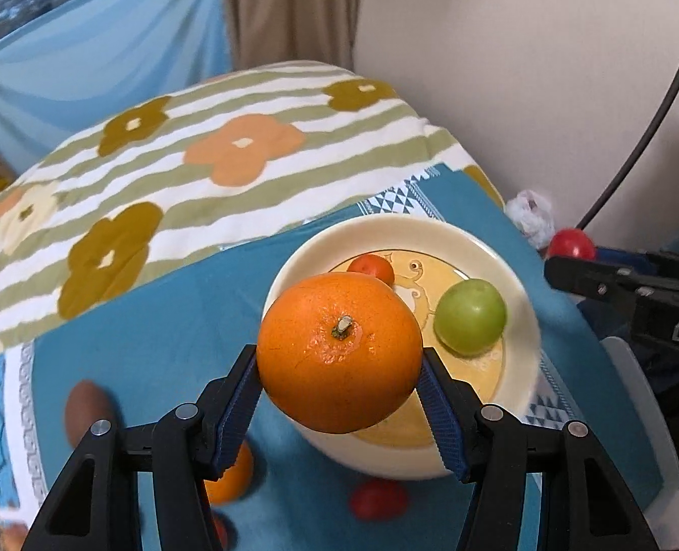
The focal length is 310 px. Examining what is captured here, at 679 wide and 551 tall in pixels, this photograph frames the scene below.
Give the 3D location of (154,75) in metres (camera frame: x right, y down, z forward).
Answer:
(-0.786, -0.847, 0.945)

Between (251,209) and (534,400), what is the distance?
1.763 ft

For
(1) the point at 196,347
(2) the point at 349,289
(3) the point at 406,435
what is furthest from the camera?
(1) the point at 196,347

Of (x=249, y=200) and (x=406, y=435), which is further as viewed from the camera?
(x=249, y=200)

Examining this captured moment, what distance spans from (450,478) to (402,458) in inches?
1.86

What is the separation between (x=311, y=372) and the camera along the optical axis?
8.5cm

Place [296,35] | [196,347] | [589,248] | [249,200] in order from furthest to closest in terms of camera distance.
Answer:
[296,35]
[249,200]
[196,347]
[589,248]

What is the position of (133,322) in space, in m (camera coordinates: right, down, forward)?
(-0.181, 0.041, 0.228)

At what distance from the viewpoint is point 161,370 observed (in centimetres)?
20.7

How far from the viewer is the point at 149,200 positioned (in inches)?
21.94

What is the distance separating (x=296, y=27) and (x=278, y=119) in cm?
69.8

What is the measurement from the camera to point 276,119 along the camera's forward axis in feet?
2.371

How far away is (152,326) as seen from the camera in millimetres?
227

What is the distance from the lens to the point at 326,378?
85 millimetres

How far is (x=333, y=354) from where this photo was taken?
0.086 meters

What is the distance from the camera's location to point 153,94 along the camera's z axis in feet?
3.304

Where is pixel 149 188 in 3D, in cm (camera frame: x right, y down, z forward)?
(-41.9, -18.9, 57.5)

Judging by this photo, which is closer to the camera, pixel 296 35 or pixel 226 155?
pixel 226 155

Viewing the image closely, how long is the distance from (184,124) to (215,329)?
754 mm

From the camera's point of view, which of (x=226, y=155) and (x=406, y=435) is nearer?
(x=406, y=435)

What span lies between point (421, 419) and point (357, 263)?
119 millimetres

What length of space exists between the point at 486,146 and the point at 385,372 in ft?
2.953

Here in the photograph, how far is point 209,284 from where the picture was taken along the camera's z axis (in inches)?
9.92
